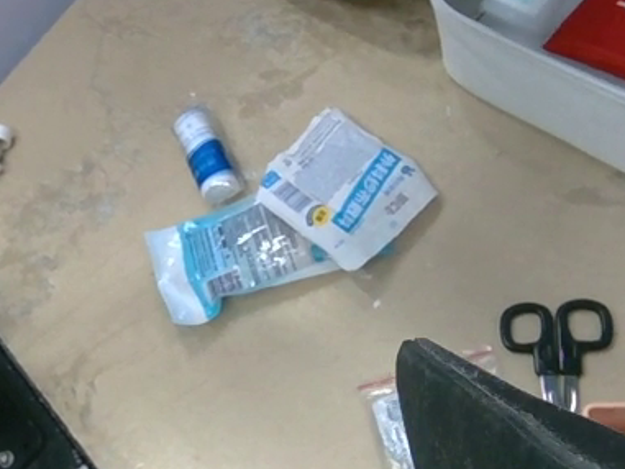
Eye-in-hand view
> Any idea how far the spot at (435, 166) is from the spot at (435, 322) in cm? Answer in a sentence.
The distance is about 11.8 cm.
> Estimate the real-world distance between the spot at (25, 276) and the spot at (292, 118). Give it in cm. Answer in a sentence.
I'd say 27.5 cm.
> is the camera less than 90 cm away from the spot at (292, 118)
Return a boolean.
True
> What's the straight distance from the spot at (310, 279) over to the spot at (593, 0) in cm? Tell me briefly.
Around 26.9 cm.
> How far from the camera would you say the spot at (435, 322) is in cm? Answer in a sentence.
I'd estimate 49.3 cm.
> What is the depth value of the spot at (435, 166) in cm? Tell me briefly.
Roughly 54.1 cm from the viewpoint.
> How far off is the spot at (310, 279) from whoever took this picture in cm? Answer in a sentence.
The spot at (310, 279) sits about 53.1 cm away.
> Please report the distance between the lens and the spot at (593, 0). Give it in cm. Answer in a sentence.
It's about 52.9 cm away.
